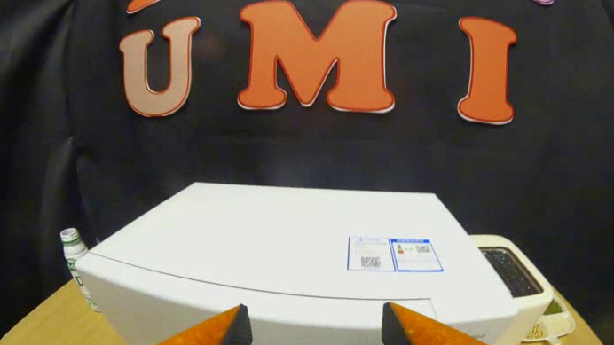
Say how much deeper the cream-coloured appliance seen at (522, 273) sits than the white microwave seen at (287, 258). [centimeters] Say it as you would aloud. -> Seven centimetres.
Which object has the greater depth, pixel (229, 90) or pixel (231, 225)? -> Pixel (229, 90).
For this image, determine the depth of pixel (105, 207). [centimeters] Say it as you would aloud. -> Eighty-four centimetres.
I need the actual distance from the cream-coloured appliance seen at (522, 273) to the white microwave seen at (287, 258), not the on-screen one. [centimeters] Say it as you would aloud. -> Thirty-three centimetres.
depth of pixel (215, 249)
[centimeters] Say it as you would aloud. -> Twenty-five centimetres.
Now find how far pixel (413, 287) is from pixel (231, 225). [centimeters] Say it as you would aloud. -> Twenty centimetres.
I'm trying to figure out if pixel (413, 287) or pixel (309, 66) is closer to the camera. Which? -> Pixel (413, 287).
